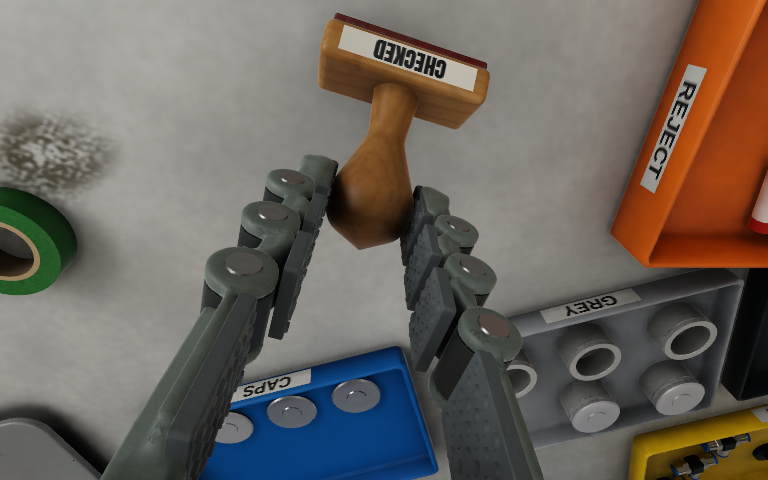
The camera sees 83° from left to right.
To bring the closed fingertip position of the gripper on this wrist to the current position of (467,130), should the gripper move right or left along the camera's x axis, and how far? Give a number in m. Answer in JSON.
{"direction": "right", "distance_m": 0.054}

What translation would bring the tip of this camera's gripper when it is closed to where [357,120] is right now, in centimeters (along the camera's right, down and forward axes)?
(-0.9, -6.1, 9.6)

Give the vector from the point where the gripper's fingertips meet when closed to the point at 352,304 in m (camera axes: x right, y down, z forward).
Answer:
(-0.017, 0.052, 0.164)

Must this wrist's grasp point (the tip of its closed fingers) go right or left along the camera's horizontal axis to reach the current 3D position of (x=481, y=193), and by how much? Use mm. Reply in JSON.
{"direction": "right", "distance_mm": 68}

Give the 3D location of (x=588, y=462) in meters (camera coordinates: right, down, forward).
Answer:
(0.213, 0.232, 0.453)

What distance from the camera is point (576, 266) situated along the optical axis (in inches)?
12.43

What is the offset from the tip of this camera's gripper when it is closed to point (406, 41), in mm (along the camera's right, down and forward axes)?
(14, -65, 6)

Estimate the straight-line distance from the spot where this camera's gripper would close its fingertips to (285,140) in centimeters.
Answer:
12.1

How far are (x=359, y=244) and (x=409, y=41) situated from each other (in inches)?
2.95

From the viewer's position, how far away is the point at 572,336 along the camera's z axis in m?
0.337

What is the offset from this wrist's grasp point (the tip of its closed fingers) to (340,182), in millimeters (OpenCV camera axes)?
(-9, -14, -1)

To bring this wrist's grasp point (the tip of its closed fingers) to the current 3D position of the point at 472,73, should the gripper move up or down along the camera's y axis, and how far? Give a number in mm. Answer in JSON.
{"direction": "up", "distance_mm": 54}

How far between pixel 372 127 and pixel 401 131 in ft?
0.035

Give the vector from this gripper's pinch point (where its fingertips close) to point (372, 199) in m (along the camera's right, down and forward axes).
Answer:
(0.002, -0.007, -0.006)

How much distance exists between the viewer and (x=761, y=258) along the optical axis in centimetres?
28.4

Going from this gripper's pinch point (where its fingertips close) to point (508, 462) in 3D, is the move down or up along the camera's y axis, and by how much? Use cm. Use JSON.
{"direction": "down", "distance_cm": 4.2}

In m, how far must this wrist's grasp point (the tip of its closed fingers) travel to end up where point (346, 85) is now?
0.057

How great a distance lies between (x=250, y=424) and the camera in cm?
35.8

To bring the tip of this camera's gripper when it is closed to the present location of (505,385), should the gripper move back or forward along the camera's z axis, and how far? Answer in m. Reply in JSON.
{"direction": "back", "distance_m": 0.063}
